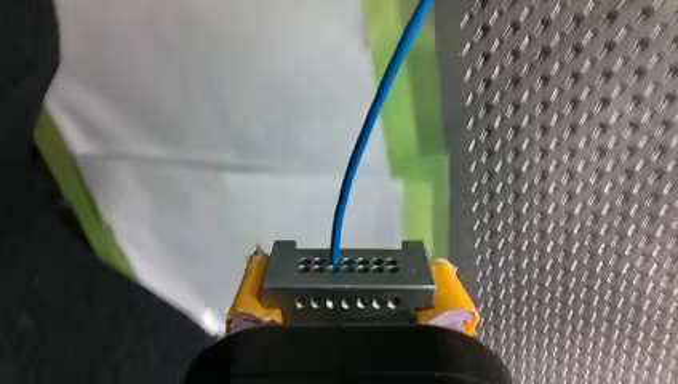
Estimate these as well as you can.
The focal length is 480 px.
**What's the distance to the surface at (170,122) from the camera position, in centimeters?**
48.3 centimeters

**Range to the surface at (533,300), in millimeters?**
458 millimeters

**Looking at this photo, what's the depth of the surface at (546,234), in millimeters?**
416 millimeters

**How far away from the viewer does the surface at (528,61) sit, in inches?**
13.6 inches

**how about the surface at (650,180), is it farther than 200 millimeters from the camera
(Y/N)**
Y

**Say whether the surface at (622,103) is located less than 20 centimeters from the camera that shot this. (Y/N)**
N

